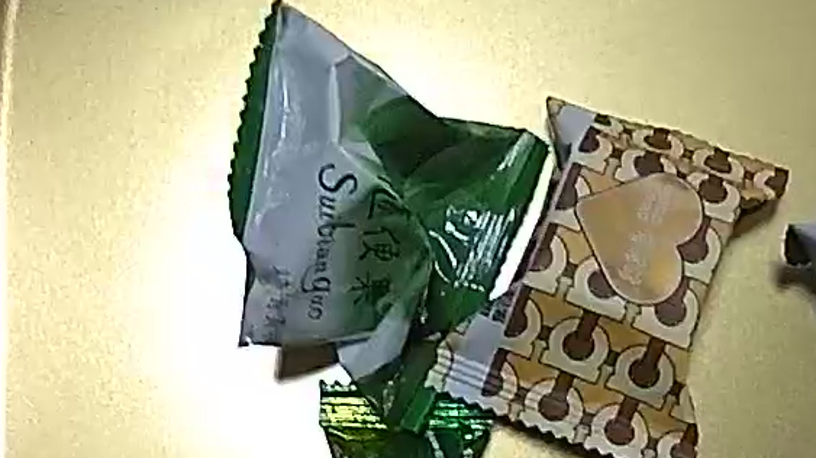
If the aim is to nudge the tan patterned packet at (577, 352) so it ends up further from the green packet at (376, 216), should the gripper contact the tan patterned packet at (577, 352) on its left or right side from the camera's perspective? left
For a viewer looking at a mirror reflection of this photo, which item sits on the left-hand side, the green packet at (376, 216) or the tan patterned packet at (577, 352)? the tan patterned packet
